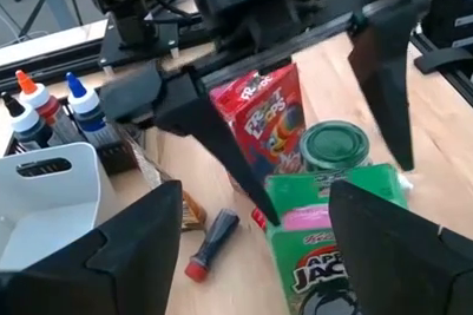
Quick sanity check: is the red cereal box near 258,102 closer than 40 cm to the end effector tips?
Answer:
yep
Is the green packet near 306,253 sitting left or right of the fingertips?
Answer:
right
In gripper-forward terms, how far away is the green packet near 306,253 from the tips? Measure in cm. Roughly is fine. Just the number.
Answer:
8
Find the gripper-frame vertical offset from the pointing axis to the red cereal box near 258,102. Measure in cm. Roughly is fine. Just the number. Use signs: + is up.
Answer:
-2
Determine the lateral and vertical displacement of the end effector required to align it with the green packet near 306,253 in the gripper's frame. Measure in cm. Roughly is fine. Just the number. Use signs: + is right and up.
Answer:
4, -8
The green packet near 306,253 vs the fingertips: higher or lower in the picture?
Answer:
lower
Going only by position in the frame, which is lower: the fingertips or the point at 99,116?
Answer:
the fingertips
